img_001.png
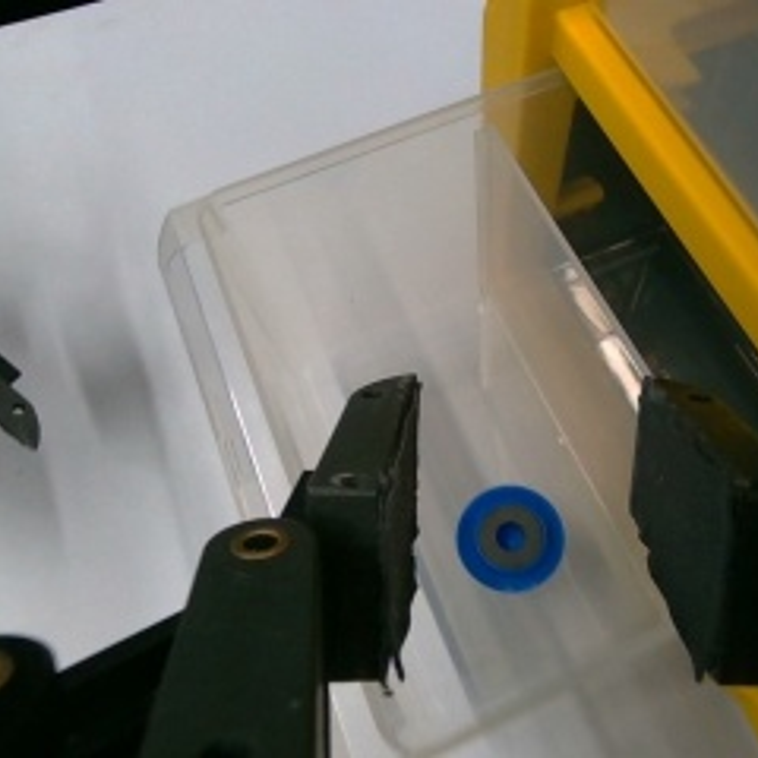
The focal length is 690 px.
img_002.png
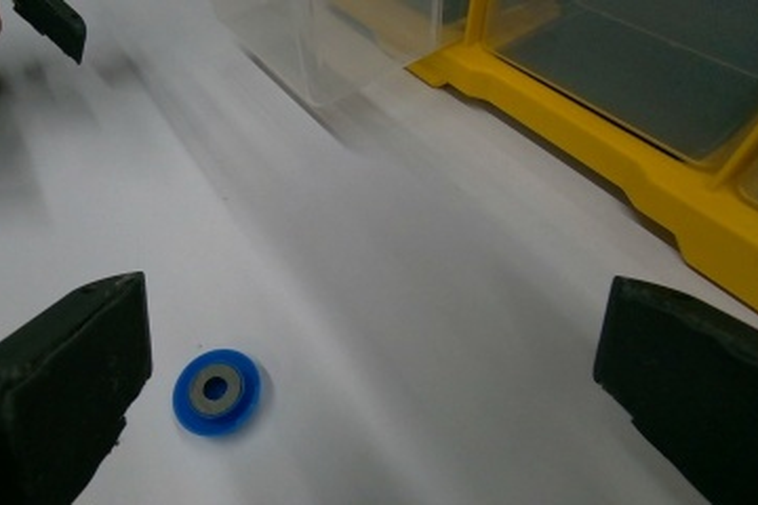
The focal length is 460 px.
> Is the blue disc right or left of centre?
left
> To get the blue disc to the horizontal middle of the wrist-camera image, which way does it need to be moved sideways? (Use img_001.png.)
left
